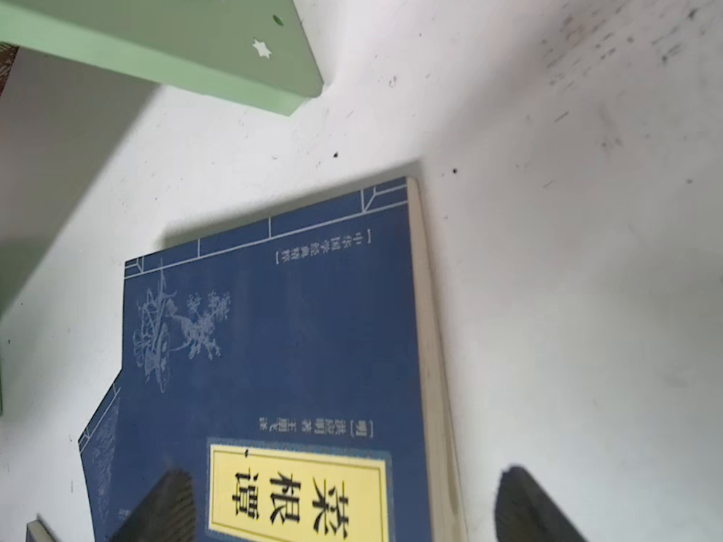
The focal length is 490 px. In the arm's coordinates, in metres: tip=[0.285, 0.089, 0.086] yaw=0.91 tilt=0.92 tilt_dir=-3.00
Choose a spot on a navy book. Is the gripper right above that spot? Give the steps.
Navy book: pixel (283, 374)
Going straight down, the gripper lands at: (515, 417)
Error right in the image ≈ -0.084 m
Error up in the image ≈ 0.003 m
Image right, in the arm's axes = (cos(yaw), sin(yaw)) = (cos(0.91), sin(0.91)) = (0.614, 0.790)
Image up, in the arm's axes = (-sin(yaw), cos(yaw)) = (-0.790, 0.614)
Move = error right × image right + error up × image up = -0.084 × (0.614, 0.790) + 0.003 × (-0.790, 0.614) = (-0.054, -0.065) m
New position = tip + move = (0.285, 0.089) + (-0.054, -0.065) = (0.231, 0.024) m
Length of the move = √((-0.054)² + (-0.065)²) = 0.085 m
Lined up (within 0.02 m)? 0.085 ≥ 0.02, so no
